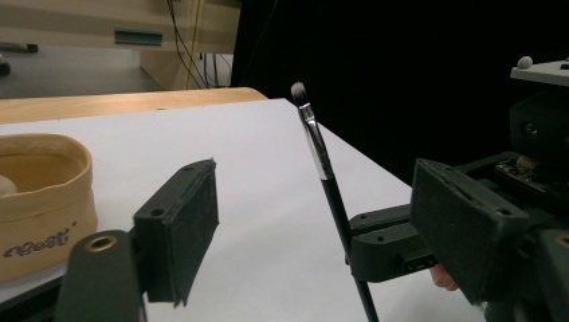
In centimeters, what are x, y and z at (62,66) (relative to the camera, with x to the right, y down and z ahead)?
(-128.0, -54.5, 165.9)

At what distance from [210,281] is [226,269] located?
1.8cm

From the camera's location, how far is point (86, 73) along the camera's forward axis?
1686mm

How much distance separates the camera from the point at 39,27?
3.592 ft

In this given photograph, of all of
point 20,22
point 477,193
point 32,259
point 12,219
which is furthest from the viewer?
point 20,22

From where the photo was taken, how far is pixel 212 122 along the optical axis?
454mm

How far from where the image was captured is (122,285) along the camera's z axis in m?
0.053

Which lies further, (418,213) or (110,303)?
(418,213)

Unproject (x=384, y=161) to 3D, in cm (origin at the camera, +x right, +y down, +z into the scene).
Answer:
(43.0, 0.2, 126.1)

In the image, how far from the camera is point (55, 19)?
1.111 metres

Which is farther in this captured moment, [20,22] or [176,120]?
[20,22]

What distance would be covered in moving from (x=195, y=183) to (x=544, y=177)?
171mm

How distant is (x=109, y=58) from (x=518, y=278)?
234.3 centimetres

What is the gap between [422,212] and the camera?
0.308 feet

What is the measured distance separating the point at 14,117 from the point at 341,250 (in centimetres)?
42.6

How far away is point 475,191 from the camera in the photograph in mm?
76

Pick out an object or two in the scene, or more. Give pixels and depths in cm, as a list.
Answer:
- small tan pot [40, 201]: 17.8 cm
- brush [316, 141]: 10.4 cm

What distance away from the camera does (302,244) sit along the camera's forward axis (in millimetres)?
307
